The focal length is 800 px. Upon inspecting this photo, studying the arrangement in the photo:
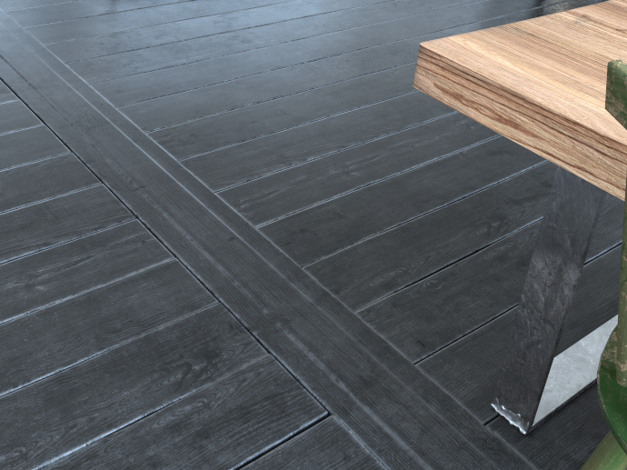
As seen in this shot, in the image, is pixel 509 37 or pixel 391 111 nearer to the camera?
pixel 509 37

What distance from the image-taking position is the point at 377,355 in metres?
1.58

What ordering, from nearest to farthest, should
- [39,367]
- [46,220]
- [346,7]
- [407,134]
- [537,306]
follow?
[537,306] < [39,367] < [46,220] < [407,134] < [346,7]

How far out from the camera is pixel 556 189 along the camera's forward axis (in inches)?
48.5

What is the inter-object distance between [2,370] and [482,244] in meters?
1.08

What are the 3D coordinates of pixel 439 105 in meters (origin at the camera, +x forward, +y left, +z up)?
(2.52, -0.40, 0.41)

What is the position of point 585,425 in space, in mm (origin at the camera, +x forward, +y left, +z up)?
(1495, -485, -334)

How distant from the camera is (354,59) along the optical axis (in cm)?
275

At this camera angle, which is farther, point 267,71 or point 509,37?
point 267,71

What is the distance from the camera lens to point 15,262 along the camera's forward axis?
1695mm

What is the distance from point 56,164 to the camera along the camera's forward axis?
2014 mm

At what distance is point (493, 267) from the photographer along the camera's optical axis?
72.8 inches

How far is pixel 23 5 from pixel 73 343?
1806 mm

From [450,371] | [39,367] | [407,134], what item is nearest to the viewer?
[39,367]

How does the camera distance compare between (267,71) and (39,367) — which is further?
(267,71)

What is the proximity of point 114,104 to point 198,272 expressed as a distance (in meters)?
0.81

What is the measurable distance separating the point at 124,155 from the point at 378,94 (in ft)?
2.89

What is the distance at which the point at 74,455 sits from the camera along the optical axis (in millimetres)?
1335

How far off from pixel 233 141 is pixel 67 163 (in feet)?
1.46

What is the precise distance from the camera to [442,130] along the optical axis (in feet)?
7.80

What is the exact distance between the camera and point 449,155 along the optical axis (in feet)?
7.39

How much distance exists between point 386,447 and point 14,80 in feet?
5.30

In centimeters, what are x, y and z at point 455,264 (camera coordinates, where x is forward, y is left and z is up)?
(184, -32, -6)
